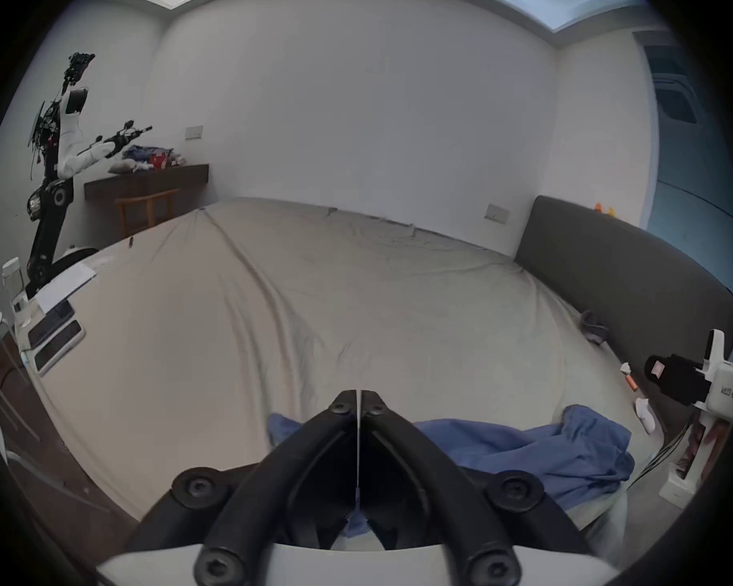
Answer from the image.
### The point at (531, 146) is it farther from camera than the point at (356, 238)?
Yes

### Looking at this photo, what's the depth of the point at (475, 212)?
About 131.0 centimetres

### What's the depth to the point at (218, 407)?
About 22.8 centimetres

